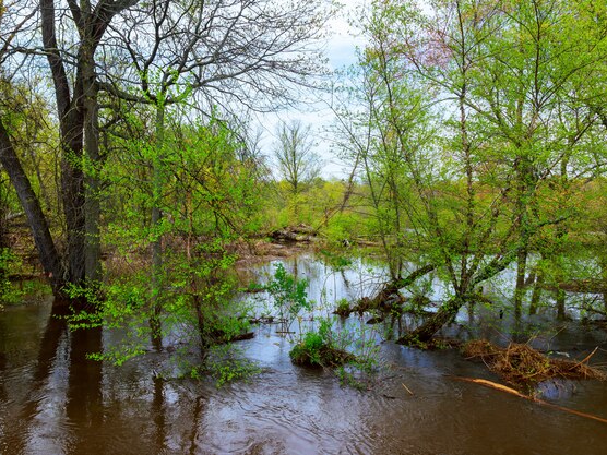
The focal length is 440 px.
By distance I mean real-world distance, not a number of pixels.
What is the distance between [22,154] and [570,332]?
12.8 metres

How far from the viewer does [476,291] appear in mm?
8375

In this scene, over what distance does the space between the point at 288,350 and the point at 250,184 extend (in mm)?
3665

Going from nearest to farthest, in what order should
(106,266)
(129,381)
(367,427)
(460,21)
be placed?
(367,427), (129,381), (460,21), (106,266)

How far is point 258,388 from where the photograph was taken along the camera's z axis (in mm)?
6626

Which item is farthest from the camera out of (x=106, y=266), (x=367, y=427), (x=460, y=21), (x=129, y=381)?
(x=106, y=266)

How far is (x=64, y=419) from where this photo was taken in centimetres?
545

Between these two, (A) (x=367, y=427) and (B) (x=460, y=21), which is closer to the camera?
(A) (x=367, y=427)

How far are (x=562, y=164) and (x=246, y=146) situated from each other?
535 cm

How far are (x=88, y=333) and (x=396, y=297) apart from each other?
24.0 ft

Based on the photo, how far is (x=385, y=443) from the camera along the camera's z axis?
5.23 m

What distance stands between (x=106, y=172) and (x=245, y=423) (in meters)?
4.15

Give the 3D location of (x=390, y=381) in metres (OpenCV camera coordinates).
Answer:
(1.36, 2.42, 7.00)

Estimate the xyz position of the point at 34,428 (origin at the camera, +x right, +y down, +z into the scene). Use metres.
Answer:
(-3.21, 2.40, 5.19)

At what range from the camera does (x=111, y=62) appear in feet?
30.1

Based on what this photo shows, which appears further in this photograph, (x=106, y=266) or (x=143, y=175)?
(x=106, y=266)

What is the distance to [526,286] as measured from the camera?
8.87m

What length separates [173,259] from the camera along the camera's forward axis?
6.11 meters

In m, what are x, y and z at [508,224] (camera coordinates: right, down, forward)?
(3.52, -0.06, 7.76)

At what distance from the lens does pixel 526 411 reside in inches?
236

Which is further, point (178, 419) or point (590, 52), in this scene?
point (590, 52)

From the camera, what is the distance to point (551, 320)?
33.7ft

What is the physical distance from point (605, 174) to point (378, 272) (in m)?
4.94
